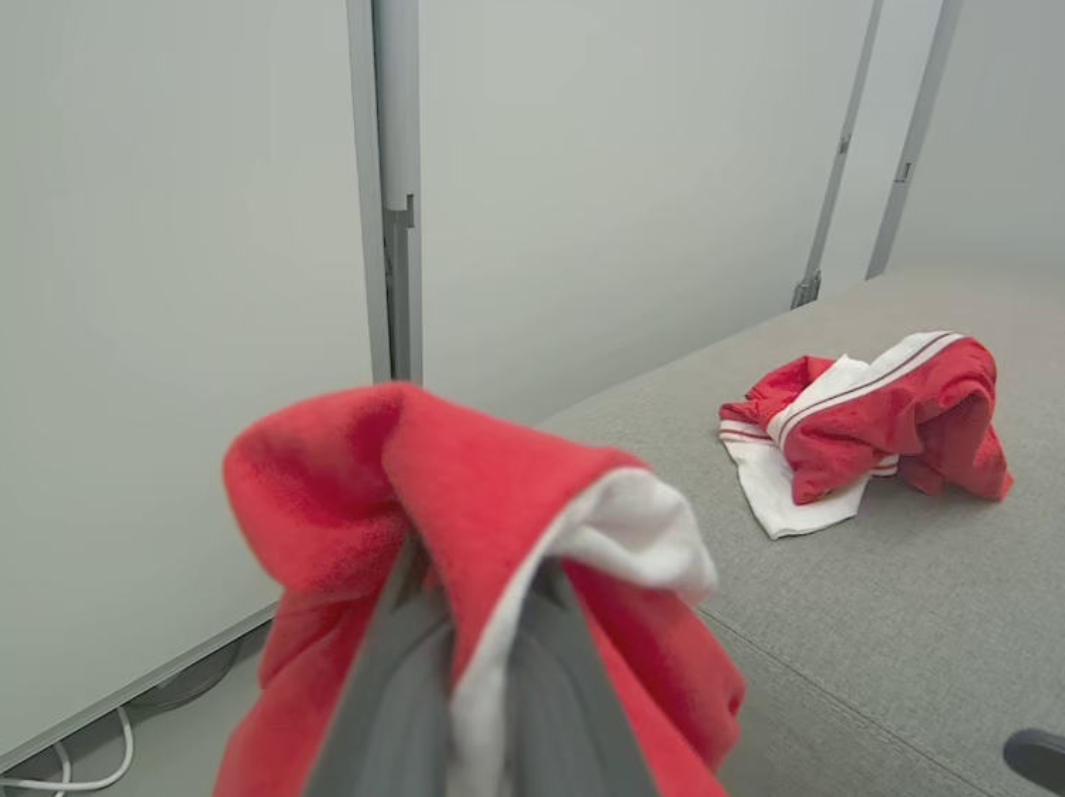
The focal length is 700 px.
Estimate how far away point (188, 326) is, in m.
0.603
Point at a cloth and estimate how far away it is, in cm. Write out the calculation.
Pixel: (845, 421)
Endpoints: (731, 457), (993, 410)
Apparent span = sqrt((993 - 731)^2 + (457 - 410)^2) = 266 px
True span ≈ 17.1 cm
Depth = focal length * true span / apparent span = 700 * 17.1 / 266 = 45.0 cm
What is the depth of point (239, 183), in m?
0.588
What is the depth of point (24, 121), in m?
0.464
